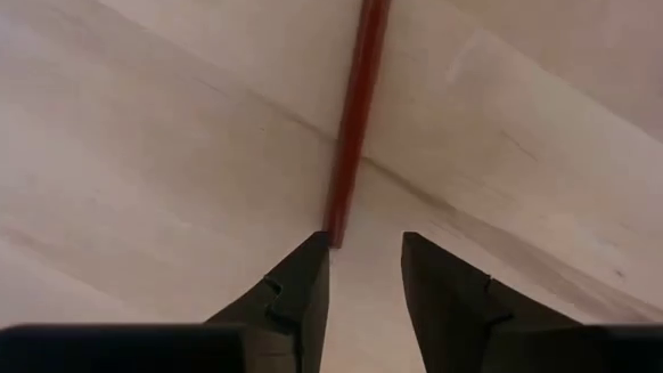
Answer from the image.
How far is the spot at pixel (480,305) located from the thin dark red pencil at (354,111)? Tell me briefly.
That's roughly 6 cm.
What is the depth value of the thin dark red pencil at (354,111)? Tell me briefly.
Depth: 10 cm.
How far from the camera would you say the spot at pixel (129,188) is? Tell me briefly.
Looks like 11 cm.
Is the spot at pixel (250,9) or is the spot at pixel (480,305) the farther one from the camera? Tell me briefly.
The spot at pixel (250,9) is farther.
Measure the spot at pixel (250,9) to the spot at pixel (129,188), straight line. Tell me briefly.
Roughly 7 cm.
